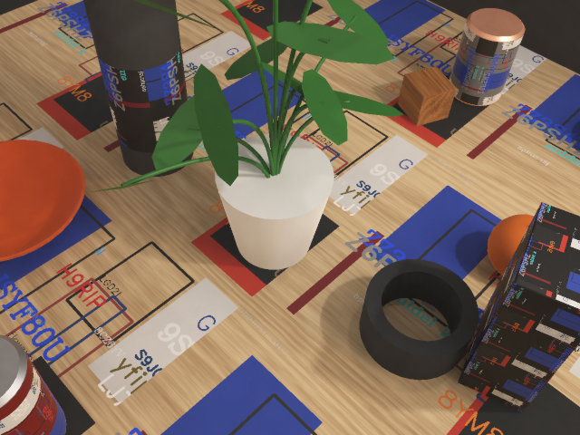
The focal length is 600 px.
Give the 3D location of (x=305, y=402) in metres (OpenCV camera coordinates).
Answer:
(0.015, 0.170, 0.552)

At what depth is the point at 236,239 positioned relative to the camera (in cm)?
63.0

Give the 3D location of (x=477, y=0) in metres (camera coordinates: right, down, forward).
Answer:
(0.293, -0.339, 0.942)

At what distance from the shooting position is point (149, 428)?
53.2 cm

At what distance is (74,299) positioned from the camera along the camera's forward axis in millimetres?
614

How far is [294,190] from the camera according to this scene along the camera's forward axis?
57.8cm

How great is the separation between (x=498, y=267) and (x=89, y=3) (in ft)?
1.578

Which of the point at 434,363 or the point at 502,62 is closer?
the point at 434,363

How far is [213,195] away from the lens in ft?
2.335

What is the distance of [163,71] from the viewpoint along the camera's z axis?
0.623m

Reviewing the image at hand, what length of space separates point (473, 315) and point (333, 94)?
0.792 ft

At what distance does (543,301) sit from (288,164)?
0.890 feet

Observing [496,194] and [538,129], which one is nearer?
[496,194]

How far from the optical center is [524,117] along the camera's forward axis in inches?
32.32

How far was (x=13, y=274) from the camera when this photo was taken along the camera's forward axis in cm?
63.2

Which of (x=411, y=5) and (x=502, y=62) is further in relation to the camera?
(x=411, y=5)

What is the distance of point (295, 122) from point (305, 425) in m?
0.406

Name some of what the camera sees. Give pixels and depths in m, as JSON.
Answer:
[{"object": "can", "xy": [486, 55], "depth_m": 0.768}, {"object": "block", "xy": [426, 95], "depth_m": 0.766}, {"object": "box", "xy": [530, 314], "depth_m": 0.454}]
